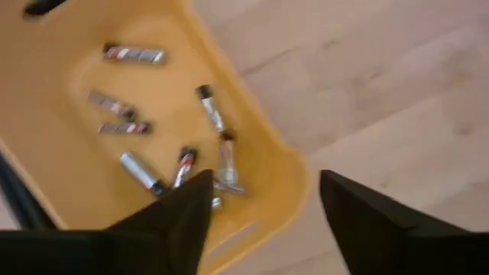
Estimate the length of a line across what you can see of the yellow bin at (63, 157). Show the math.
Physical span ≈ 15.8 cm
Edge pixels: (34, 194), (222, 56)
Apparent span = sqrt((222 - 34)^2 + (194 - 56)^2) = 233 px
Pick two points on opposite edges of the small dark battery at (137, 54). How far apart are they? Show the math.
Physical span ≈ 5.1 cm
Edge pixels: (103, 50), (164, 58)
Apparent span = sqrt((164 - 103)^2 + (58 - 50)^2) = 62 px
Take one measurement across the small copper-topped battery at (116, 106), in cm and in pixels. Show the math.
Physical span ≈ 4.4 cm
Edge pixels: (89, 93), (135, 116)
Apparent span = sqrt((135 - 89)^2 + (116 - 93)^2) = 51 px
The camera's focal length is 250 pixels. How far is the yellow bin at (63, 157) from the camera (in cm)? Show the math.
Depth = focal length * physical span / apparent span = 250 * 15.8 / 233 = 17.0 cm
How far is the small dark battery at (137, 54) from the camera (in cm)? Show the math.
Depth = focal length * physical span / apparent span = 250 * 5.1 / 62 = 20.6 cm
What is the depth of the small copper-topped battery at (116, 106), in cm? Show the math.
Depth = focal length * physical span / apparent span = 250 * 4.4 / 51 = 21.6 cm
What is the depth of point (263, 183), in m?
0.220
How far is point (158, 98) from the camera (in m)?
0.216
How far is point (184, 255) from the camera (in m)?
0.070
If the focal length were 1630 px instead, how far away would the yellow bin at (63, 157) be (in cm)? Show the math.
Depth = focal length * physical span / apparent span = 1630 * 15.8 / 233 = 110.5 cm
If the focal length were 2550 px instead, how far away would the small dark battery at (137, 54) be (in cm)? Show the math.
Depth = focal length * physical span / apparent span = 2550 * 5.1 / 62 = 209.8 cm
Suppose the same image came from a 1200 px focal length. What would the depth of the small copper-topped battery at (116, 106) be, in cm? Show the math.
Depth = focal length * physical span / apparent span = 1200 * 4.4 / 51 = 103.5 cm
